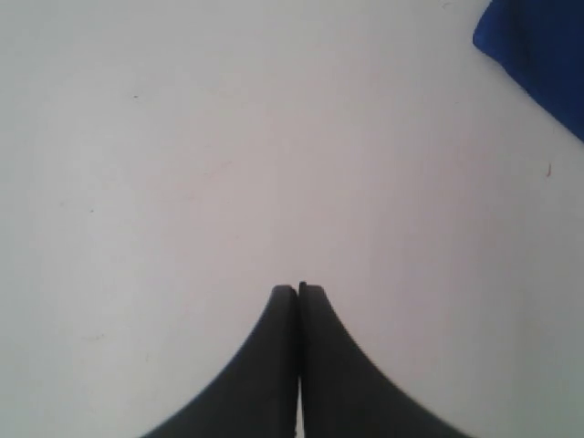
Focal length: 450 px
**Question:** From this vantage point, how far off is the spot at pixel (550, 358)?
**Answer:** The camera is separated from the spot at pixel (550, 358) by 30.5 centimetres.

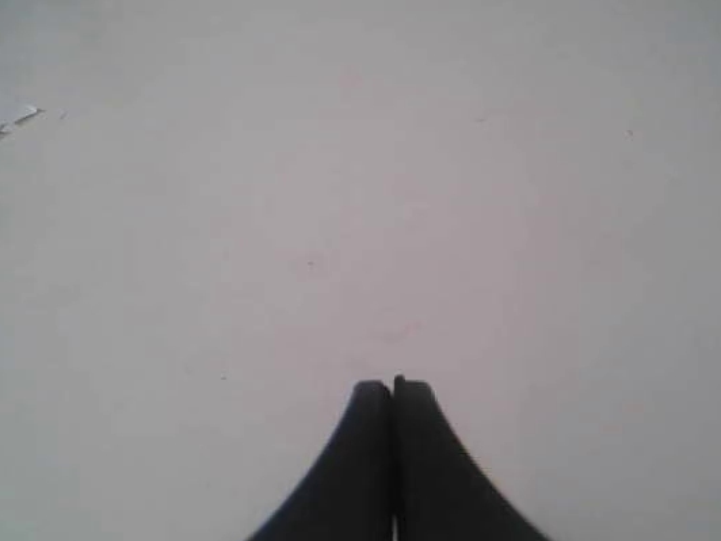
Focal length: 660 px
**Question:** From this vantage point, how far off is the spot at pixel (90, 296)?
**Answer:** The camera is separated from the spot at pixel (90, 296) by 33.7 centimetres.

